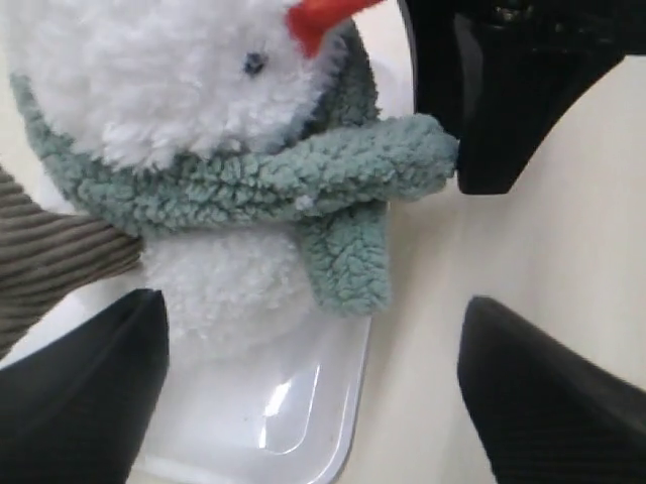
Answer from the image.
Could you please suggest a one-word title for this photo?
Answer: Snowman
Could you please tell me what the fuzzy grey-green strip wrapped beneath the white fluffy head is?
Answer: A scarf
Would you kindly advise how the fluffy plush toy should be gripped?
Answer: Squeeze its soft body gently and avoid pulling on the orange-red nose.
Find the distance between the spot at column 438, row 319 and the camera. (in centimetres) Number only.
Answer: 24.6
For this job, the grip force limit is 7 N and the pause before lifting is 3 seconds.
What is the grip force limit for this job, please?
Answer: 7 N
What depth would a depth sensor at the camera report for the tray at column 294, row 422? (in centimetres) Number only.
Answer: 22.6
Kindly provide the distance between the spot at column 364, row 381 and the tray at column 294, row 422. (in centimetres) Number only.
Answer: 3.7
